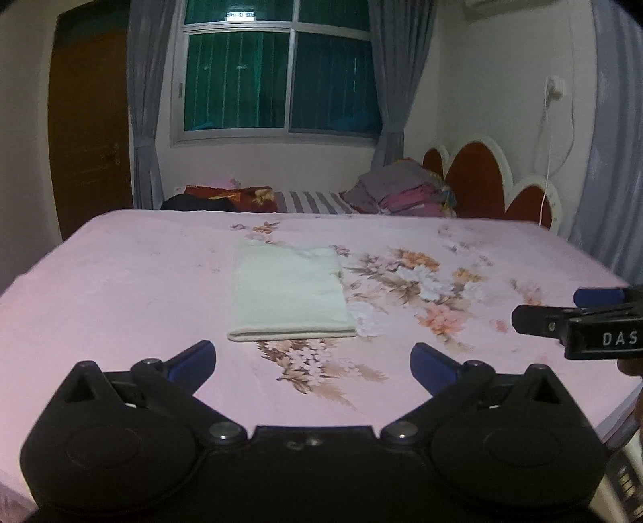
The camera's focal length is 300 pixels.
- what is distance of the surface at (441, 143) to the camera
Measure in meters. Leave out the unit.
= 2.06
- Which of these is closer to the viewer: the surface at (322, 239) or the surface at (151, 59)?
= surface at (322, 239)
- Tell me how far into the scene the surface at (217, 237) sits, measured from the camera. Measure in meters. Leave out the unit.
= 0.69
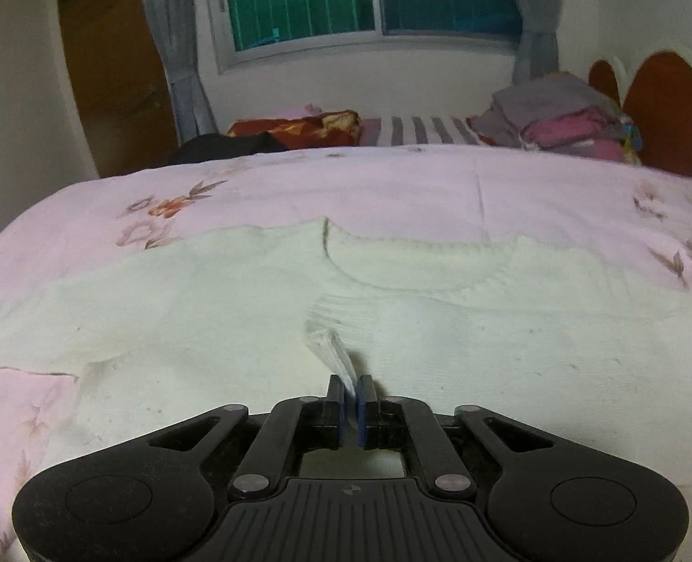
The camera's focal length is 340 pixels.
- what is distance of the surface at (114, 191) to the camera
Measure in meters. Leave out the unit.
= 0.44
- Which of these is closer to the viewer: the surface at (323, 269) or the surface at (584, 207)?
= surface at (323, 269)
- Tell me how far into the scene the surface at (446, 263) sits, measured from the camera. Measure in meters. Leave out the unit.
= 0.22
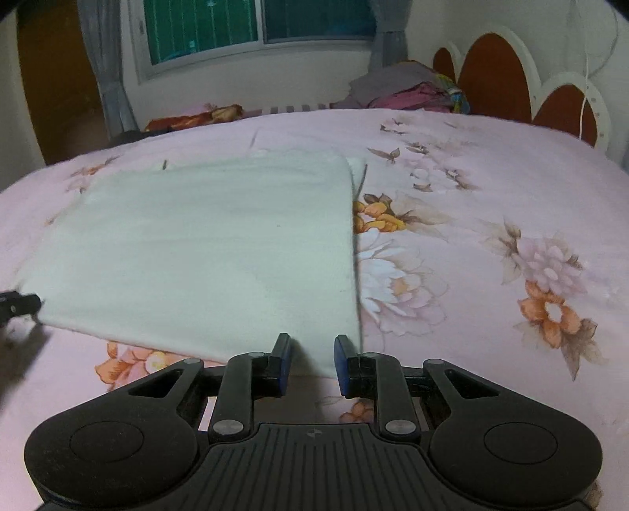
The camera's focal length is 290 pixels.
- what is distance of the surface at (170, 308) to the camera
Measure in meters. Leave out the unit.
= 0.18
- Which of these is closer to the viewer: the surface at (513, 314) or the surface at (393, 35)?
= surface at (513, 314)
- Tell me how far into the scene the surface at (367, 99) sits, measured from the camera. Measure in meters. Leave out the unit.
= 1.27
